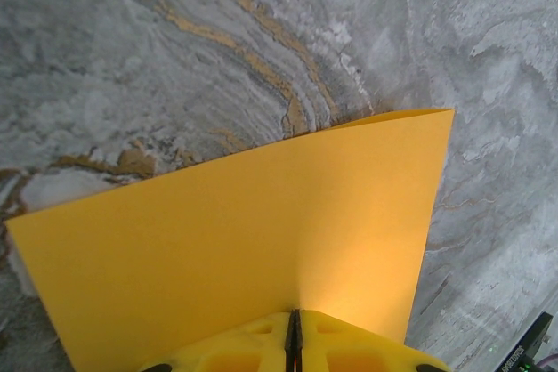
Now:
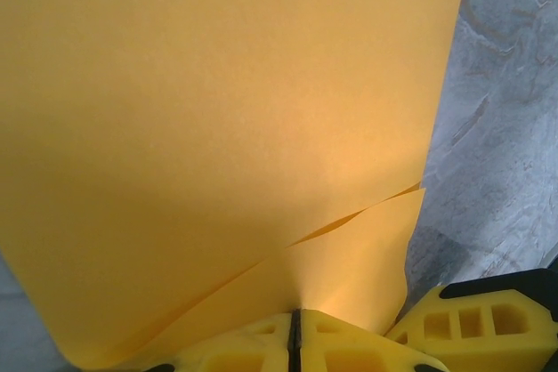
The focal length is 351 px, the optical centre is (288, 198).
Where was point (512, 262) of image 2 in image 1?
[487, 346]
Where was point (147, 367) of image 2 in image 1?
on the gripper
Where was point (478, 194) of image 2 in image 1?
[447, 326]
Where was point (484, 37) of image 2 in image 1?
[444, 247]
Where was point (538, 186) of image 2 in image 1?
[508, 289]
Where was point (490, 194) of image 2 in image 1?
[459, 320]
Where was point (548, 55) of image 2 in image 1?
[505, 218]
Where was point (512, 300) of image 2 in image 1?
out of view
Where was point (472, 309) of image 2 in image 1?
out of view
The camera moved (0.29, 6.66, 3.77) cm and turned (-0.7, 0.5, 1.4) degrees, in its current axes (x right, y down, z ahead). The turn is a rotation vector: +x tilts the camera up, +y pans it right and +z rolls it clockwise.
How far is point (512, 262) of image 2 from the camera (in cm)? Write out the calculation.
In image 1: (487, 346)
Lens distortion: small
Without the rotation = (487, 346) rotated by (0.7, -0.5, -1.4) degrees = (485, 335)
Shift in y = 335 − 262 = 73 px
Pixels from centre = 335 − 198 = 137 px
Depth = (focal length × move down − pixels from centre × move ahead) / shift = (351 × 6.66 − 137 × 3.77) / 73 = (2337.66 − 516.49) / 73 = 1821.17 / 73 = 24.9 cm
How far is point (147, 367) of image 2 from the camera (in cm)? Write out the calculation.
In image 1: it moves with the camera, so can't triangulate
Depth ≈ 6.7 cm
